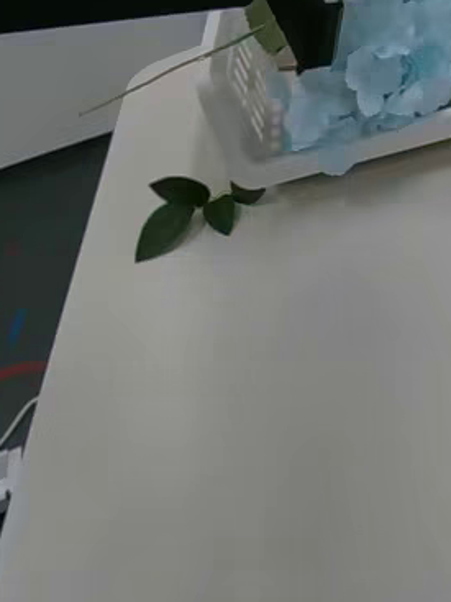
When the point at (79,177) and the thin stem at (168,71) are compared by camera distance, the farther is the point at (79,177).
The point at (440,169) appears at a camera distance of 55 cm.
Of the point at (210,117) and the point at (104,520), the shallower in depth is the point at (104,520).
